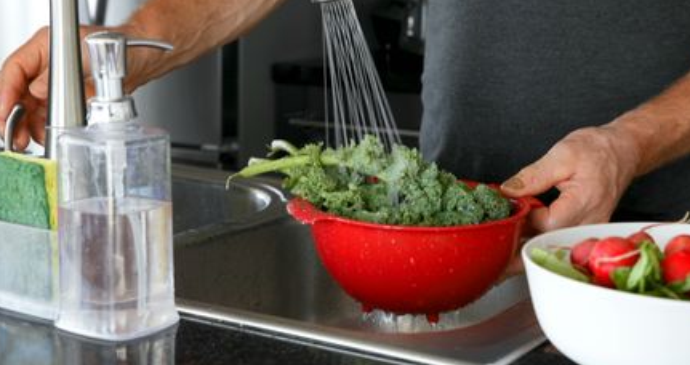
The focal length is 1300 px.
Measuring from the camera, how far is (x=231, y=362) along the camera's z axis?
3.09 feet

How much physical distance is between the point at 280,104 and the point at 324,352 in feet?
7.32

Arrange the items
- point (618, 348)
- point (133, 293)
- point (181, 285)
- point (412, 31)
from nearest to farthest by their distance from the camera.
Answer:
point (618, 348)
point (133, 293)
point (181, 285)
point (412, 31)

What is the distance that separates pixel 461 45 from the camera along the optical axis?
67.6 inches

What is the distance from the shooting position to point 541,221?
111 centimetres

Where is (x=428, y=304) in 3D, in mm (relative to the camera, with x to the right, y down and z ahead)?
(69, 101, 1074)

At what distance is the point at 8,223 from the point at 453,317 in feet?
1.41

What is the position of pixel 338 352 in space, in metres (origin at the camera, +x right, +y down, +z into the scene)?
(0.00, 0.13, 0.96)

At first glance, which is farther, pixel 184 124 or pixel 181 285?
pixel 184 124

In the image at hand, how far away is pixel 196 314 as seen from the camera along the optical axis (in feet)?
3.44

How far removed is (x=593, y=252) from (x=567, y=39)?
840mm

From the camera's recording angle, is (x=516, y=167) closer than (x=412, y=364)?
No

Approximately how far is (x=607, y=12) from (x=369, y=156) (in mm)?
650

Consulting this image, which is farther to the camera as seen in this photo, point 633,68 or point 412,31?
point 412,31

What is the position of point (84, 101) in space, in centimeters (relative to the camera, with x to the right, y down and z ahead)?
(-21, -7, 105)

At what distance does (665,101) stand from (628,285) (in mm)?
529

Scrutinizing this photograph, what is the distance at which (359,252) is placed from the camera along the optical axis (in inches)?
41.2

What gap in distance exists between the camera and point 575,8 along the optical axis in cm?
164

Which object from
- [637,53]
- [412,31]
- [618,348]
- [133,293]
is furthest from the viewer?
[412,31]

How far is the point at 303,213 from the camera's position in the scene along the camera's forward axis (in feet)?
3.48

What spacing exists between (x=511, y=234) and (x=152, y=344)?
301 mm

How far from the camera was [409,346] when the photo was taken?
0.97 metres

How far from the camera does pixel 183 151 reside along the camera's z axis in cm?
329
